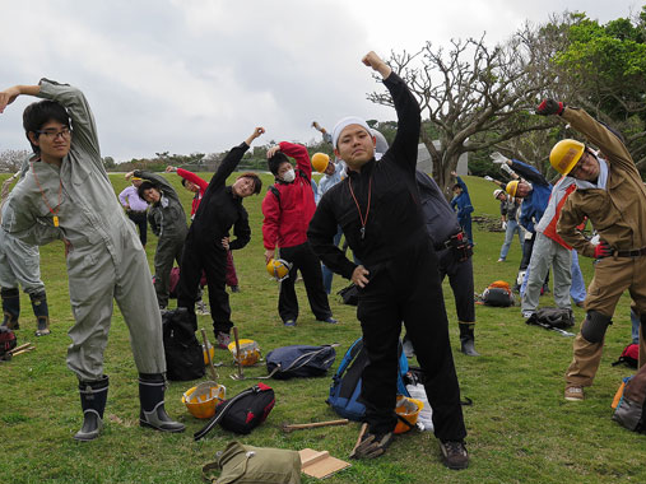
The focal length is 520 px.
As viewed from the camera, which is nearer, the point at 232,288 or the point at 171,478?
the point at 171,478

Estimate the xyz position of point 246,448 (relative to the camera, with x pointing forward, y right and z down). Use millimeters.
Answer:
(3300, -489, 1323)

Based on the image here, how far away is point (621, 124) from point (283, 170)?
2120 centimetres

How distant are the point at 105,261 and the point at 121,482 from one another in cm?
147

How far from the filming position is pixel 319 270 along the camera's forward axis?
8.11 meters

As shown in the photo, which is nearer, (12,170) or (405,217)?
(405,217)

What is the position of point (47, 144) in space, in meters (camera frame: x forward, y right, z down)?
(3.61, -1.93, -0.68)

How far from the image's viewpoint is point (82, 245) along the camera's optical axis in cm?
365

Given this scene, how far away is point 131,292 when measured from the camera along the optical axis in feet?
12.5

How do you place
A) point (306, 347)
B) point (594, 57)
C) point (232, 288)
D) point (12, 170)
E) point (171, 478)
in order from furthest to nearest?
1. point (12, 170)
2. point (594, 57)
3. point (232, 288)
4. point (306, 347)
5. point (171, 478)

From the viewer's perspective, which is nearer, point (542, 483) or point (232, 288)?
point (542, 483)

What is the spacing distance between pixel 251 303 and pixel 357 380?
18.6 feet

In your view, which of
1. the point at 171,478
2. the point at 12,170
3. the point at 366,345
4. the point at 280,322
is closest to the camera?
the point at 171,478

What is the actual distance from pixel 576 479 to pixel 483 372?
2311 millimetres

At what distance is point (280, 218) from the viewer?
7.85 m

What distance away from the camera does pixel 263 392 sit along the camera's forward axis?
4293mm

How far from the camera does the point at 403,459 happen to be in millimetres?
3667

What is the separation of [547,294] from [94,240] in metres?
9.34

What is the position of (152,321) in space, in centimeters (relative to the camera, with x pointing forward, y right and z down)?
(393, -130, 61)

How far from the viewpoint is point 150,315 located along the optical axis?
390cm

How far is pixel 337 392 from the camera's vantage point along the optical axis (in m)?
4.53

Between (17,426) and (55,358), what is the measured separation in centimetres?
216

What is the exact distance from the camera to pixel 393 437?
3.96 metres
